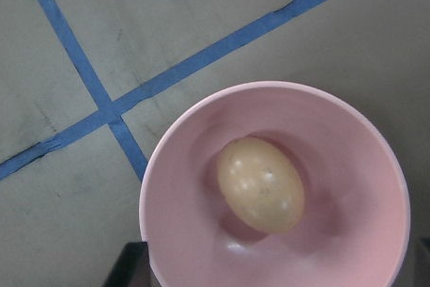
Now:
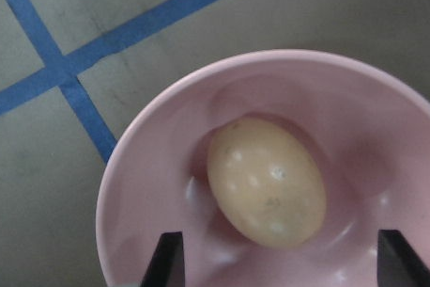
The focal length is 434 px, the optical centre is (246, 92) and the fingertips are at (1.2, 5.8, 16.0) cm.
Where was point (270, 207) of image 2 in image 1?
[264, 200]
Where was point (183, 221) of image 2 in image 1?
[201, 221]
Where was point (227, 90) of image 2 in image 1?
[228, 116]
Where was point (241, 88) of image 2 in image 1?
[238, 114]
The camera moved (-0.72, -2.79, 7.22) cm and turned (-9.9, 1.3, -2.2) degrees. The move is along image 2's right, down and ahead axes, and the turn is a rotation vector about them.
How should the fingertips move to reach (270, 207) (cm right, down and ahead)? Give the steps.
Match in image 1: (264, 200)
Lens distortion: small
Corrected for the turn = (264, 200) rotated by (9.9, -1.3, 2.2) degrees = (251, 123)
Parallax in y = 123 - 207 = -84 px
Pixels from centre = 123 - 92 = 31 px
Depth = (focal length · move down - pixels from centre · move ahead) / parallax = (434 · (-2.79) - 31 · 7.22) / (-84) = (-1210.86 - 223.82) / (-84) = -1434.68 / (-84) = 17.1 cm
Right of the camera = (x - centre x) · depth / focal length = (270 - 246) · 17.1 / 434 = 0.9 cm
Down from the camera = (y - centre y) · depth / focal length = (207 - 92) · 17.1 / 434 = 4.5 cm
Offset = (right, down, depth) - fingertips = (0.9, 4.5, 17.1) - (1.2, 5.8, 16.0) = (-0.3, -1.3, 1.1) cm
Would the fingertips close on that exact spot? maybe
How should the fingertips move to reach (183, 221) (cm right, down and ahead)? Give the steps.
Match in image 1: (201, 221)
Lens distortion: small
Corrected for the turn = (201, 221) rotated by (9.9, -1.3, 2.2) degrees = (189, 141)
Parallax in y = 141 - 221 = -80 px
Pixels from centre = 141 - 92 = 49 px
Depth = (focal length · move down - pixels from centre · move ahead) / parallax = (434 · (-2.79) - 49 · 7.22) / (-80) = (-1210.86 - 353.78) / (-80) = -1564.64 / (-80) = 19.6 cm
Right of the camera = (x - centre x) · depth / focal length = (183 - 246) · 19.6 / 434 = -2.8 cm
Down from the camera = (y - centre y) · depth / focal length = (221 - 92) · 19.6 / 434 = 5.8 cm
Offset = (right, down, depth) - fingertips = (-2.8, 5.8, 19.6) - (1.2, 5.8, 16.0) = (-4.0, 0.0, 3.6) cm
Would the fingertips close on that exact spot? no
